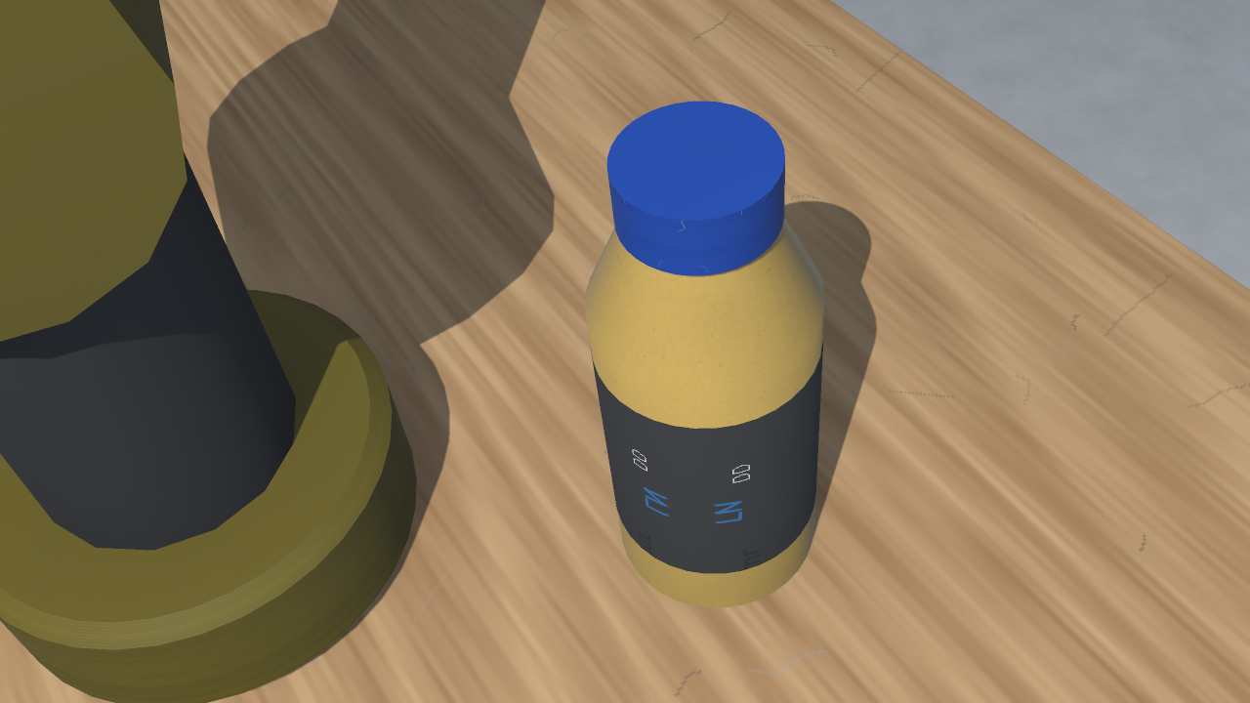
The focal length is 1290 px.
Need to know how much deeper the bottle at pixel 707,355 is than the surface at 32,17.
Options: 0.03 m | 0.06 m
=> 0.06 m
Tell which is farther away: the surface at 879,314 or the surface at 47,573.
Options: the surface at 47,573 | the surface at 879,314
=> the surface at 879,314
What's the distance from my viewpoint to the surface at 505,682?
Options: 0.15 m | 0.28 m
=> 0.28 m
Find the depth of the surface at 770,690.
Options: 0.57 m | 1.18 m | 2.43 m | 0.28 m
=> 0.28 m
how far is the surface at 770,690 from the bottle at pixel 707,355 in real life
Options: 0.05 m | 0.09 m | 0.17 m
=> 0.09 m
